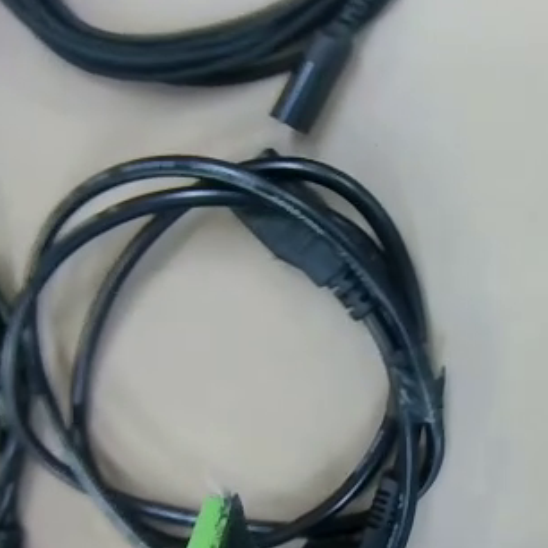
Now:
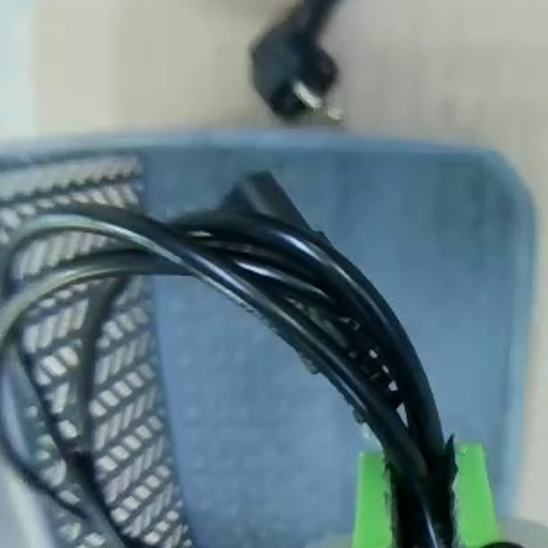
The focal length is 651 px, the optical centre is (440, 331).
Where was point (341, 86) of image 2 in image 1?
out of view
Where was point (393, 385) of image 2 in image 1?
on the gripper
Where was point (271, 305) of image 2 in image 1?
moved
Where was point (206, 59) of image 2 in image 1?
out of view
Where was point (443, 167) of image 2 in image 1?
out of view
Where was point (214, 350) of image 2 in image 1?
out of view
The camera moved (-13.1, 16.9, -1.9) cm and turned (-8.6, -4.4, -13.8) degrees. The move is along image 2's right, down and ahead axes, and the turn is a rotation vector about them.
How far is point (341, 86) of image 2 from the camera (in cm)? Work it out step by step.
In image 1: out of view, so can't triangulate
Depth ≈ 30.0 cm
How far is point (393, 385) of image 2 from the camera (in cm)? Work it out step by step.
In image 1: it moves with the camera, so can't triangulate
Depth ≈ 14.3 cm
